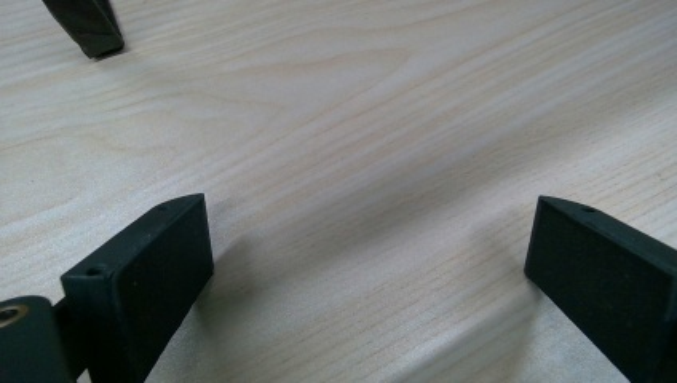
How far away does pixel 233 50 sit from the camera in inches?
7.70

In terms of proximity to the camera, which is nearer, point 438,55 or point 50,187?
point 50,187

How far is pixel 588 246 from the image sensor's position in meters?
0.085

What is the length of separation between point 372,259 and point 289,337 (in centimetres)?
4.3

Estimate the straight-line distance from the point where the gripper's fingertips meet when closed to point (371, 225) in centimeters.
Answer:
3.4

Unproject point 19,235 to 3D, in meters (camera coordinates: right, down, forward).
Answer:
(-0.131, 0.018, 0.142)

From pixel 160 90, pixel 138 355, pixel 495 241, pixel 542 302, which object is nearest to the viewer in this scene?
pixel 138 355

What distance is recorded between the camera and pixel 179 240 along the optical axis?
82 millimetres

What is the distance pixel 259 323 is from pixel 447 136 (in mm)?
120

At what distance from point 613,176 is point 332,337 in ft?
0.486

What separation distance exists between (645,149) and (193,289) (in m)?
0.209

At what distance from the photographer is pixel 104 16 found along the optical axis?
7.03 inches

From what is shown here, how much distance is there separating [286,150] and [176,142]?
5.3 centimetres

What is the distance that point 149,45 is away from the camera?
0.196 metres

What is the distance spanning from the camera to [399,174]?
15.9 cm

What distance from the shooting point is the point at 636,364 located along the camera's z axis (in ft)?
0.245

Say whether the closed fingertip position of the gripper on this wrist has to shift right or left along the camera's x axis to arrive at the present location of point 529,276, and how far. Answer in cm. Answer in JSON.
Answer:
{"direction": "right", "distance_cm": 5.1}

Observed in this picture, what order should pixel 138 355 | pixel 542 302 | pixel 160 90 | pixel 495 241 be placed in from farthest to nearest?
pixel 160 90, pixel 495 241, pixel 542 302, pixel 138 355

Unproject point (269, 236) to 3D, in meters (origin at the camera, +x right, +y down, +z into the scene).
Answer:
(-0.029, 0.019, 0.144)

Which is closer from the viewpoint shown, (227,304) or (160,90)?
(227,304)

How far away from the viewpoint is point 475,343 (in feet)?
0.411

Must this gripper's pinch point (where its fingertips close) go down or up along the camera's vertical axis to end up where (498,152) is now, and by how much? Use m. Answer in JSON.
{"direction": "up", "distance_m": 0.026}

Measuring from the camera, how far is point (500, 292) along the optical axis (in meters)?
0.129

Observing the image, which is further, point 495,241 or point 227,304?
point 495,241

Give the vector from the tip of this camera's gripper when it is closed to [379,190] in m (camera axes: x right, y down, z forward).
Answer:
(0.008, -0.008, 0.042)

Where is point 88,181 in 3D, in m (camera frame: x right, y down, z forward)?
(-0.113, -0.005, 0.155)

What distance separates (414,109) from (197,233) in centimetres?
12.7
